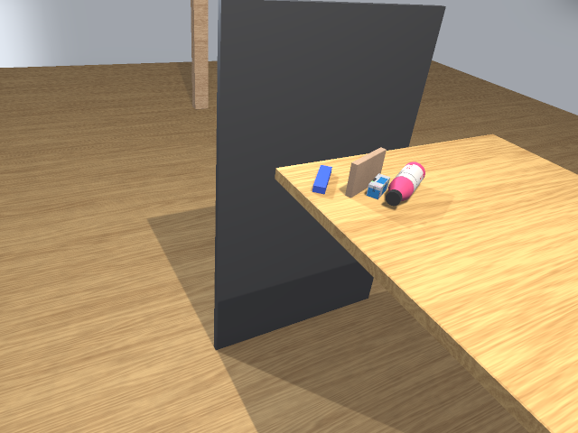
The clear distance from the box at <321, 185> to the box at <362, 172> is 1.6 in.
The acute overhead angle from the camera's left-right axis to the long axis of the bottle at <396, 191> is 60°.
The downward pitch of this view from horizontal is 33°.
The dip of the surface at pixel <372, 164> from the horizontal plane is 90°.
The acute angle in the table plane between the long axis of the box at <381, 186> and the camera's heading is 26°.
